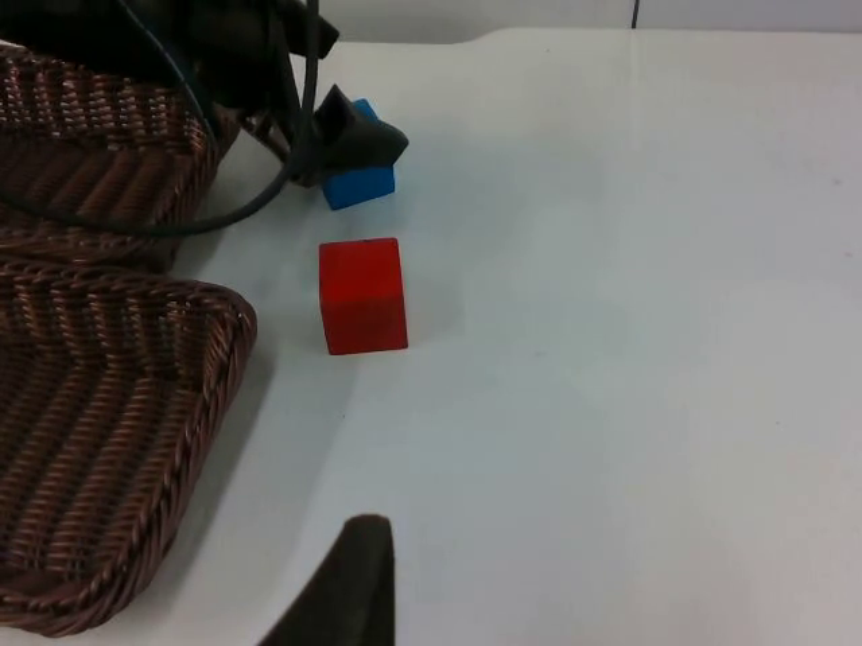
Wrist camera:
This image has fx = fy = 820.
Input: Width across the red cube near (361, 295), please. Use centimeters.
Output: 4.8 centimeters
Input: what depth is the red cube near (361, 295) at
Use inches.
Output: 18.2 inches
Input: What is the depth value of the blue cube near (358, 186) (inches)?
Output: 22.6 inches
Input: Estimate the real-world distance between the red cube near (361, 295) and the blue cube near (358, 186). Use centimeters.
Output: 14.1 centimeters
